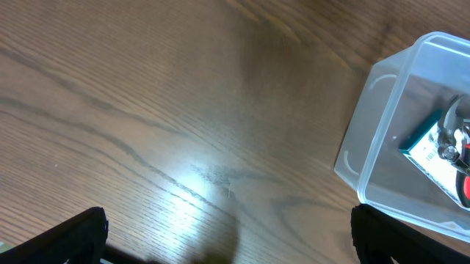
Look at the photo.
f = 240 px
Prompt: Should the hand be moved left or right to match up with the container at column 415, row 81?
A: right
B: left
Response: A

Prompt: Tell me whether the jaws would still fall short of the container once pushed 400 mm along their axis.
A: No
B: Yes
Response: A

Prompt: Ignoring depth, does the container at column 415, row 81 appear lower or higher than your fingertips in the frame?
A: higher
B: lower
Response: A

